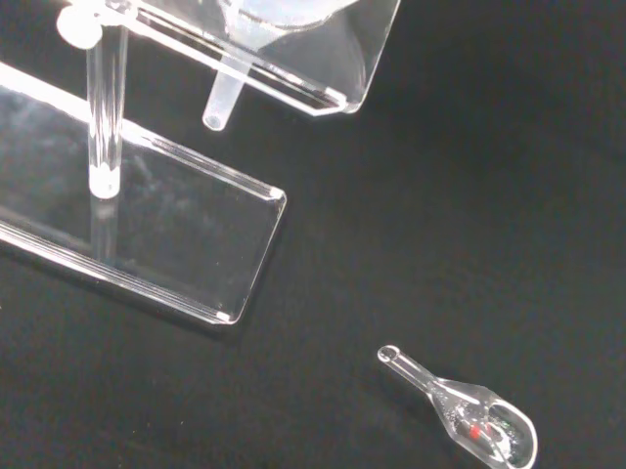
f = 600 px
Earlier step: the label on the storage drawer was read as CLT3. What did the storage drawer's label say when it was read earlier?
The storage drawer's label said CLT3.
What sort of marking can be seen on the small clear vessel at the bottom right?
A small red mark
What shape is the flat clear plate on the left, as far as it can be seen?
Rectangular with rounded corners
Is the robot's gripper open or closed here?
No gripper is visible
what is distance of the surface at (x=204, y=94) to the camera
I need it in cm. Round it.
41 cm.
